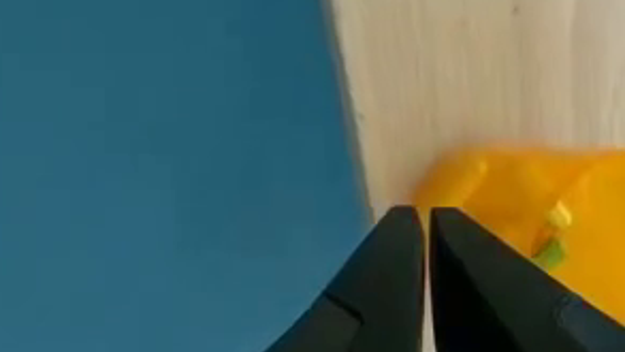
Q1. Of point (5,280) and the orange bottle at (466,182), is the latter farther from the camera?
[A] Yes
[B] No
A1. B

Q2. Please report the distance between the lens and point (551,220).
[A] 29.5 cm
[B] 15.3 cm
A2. B

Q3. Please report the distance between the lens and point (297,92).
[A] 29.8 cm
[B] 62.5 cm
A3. A

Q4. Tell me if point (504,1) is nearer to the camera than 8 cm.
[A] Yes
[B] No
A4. B

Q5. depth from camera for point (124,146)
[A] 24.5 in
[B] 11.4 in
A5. B

